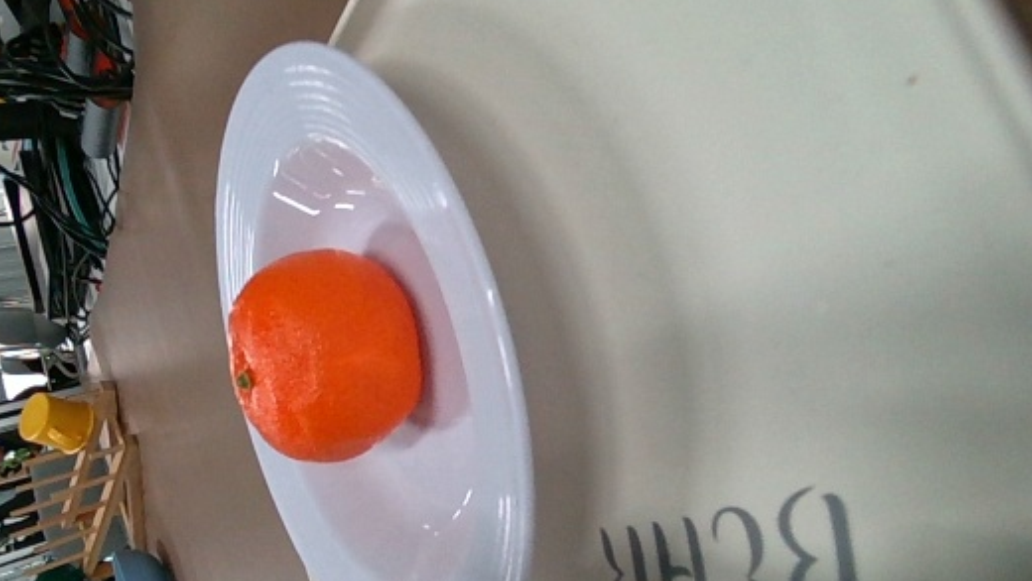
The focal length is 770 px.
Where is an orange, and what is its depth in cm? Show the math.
Location: (326, 357)
Endpoints: (316, 251), (339, 460)
Size in pixels = sqrt((339 - 316)^2 + (460 - 251)^2) = 210 px
Physical size ≈ 7.1 cm
Depth = focal length * physical size / size in pixels = 770 * 7.1 / 210 = 26.0 cm
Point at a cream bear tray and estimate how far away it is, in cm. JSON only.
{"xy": [721, 161], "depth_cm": 15.8}
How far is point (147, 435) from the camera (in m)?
0.889
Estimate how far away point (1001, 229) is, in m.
0.117
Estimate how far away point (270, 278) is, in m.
0.259
